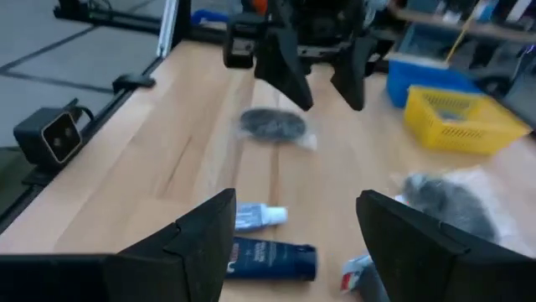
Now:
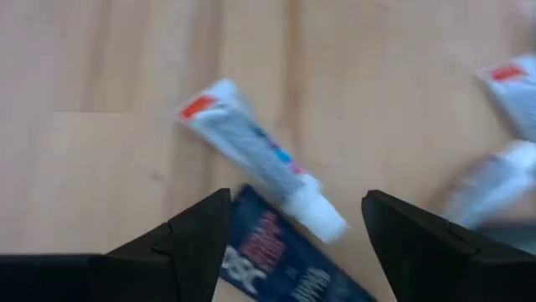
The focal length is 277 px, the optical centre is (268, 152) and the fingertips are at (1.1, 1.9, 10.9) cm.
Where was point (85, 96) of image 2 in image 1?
[160, 192]
